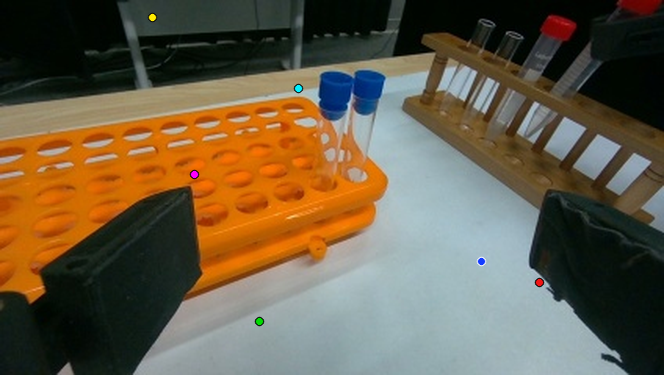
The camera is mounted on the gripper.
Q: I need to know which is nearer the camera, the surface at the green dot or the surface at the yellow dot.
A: surface at the green dot
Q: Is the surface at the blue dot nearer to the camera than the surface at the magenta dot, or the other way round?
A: surface at the magenta dot
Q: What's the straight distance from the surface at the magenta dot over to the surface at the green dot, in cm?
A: 9.2
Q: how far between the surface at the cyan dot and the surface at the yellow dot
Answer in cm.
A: 131.3
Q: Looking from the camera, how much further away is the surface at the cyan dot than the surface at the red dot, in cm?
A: 21.7
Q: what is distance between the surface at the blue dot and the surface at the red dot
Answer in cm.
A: 4.0
